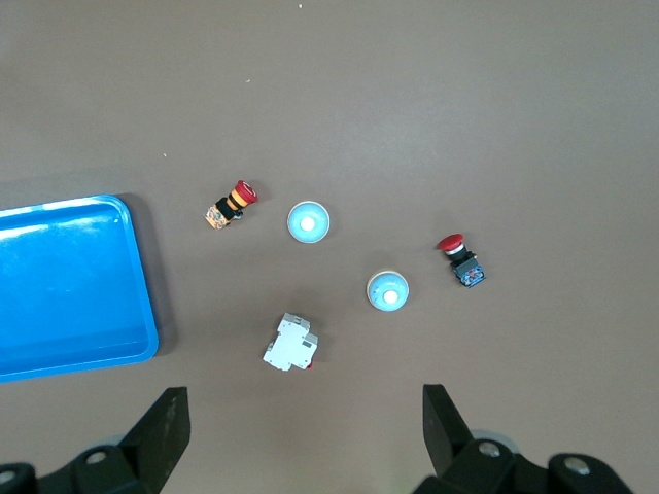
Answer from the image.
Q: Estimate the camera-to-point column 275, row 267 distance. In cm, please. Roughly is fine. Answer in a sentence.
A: From the lens, point column 275, row 267 is about 62 centimetres away.
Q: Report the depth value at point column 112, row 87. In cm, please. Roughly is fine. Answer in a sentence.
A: Seen from the camera, point column 112, row 87 lies at a depth of 58 centimetres.
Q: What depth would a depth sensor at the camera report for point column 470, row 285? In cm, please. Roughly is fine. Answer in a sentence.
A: Along the camera's viewing axis, point column 470, row 285 is 60 centimetres out.
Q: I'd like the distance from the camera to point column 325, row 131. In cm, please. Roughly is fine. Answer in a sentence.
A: Point column 325, row 131 has a depth from the camera of 59 centimetres.
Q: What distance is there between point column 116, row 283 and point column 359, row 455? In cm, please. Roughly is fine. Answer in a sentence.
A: The Euclidean distance from point column 116, row 283 to point column 359, row 455 measures 49 centimetres.
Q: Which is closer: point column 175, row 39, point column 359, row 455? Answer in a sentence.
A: Comparing point column 175, row 39 with point column 359, row 455, the nearer to the camera is point column 175, row 39.
